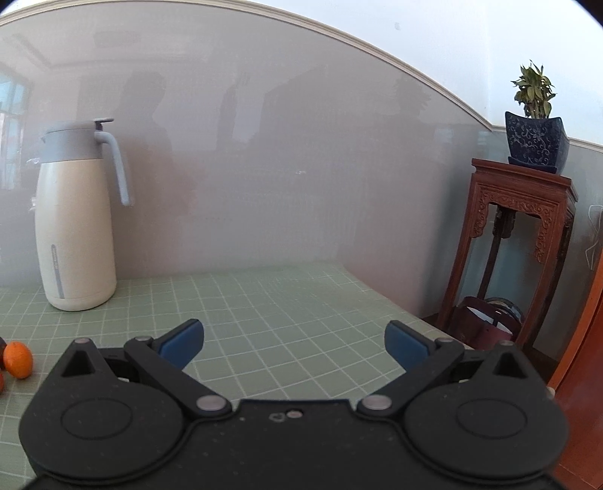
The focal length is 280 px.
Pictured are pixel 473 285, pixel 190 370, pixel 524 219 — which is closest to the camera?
pixel 190 370

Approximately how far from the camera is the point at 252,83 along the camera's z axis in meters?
0.444

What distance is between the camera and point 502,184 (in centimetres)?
57.7

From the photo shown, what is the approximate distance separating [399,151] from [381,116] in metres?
0.107

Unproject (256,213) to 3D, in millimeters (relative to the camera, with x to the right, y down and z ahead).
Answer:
(-77, -83, 528)

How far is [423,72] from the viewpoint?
2.099ft

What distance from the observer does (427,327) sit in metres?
0.389

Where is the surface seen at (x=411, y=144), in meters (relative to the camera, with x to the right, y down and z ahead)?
(0.310, -0.304, 0.672)

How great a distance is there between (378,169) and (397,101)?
19.9 centimetres

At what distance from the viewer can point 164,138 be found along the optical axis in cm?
40.5

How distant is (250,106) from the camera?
1.500 feet

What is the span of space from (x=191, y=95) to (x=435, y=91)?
0.695m

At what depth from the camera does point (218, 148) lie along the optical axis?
0.457 meters

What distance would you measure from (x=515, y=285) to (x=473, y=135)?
1.908ft

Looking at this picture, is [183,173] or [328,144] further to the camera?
[328,144]

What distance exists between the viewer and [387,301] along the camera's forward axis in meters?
0.485

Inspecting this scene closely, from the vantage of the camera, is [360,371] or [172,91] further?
[172,91]

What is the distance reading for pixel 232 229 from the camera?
51.4 centimetres

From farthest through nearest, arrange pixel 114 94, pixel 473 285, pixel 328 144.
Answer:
pixel 473 285 → pixel 328 144 → pixel 114 94

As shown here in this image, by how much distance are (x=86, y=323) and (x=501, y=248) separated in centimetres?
122.8

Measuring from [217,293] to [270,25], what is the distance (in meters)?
0.520

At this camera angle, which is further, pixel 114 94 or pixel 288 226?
pixel 288 226

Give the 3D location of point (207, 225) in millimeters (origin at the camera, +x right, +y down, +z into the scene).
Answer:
(-160, -58, 489)
